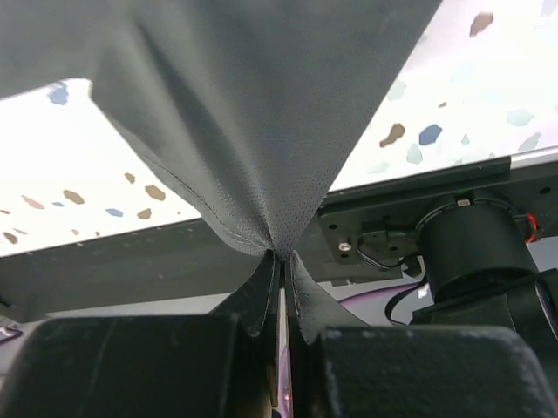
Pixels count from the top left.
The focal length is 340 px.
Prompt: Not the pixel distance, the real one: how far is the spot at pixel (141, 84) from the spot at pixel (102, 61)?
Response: Estimated: 2.3 centimeters.

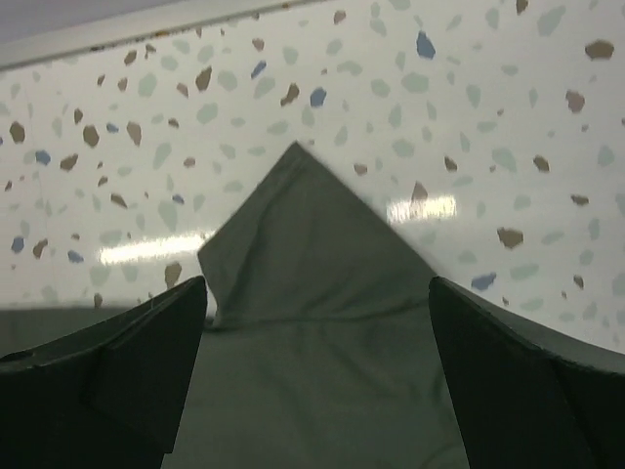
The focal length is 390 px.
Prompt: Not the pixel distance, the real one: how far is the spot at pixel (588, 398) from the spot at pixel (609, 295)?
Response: Estimated: 27.8 centimeters.

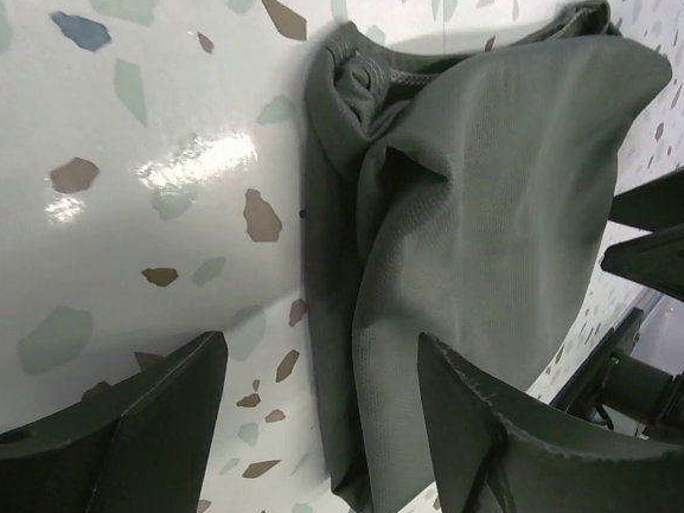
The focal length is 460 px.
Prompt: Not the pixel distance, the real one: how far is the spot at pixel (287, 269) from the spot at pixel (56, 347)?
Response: Estimated: 7.3 centimeters.

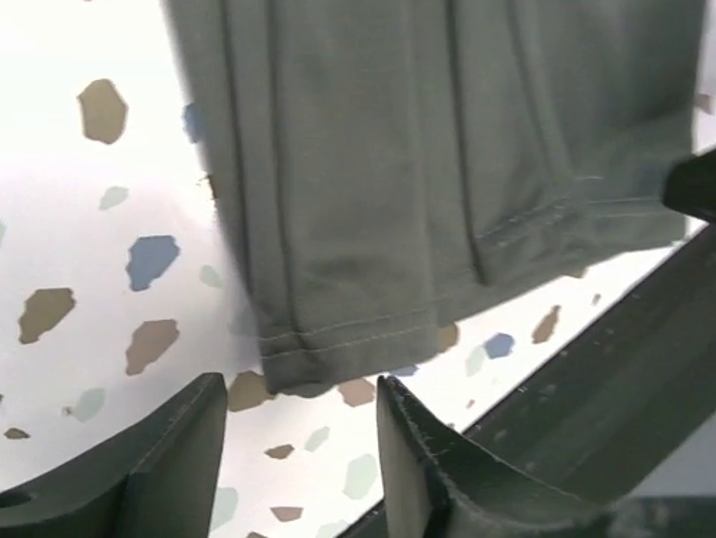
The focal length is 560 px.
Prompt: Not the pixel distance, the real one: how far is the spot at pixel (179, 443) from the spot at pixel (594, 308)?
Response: Estimated: 21.2 centimeters.

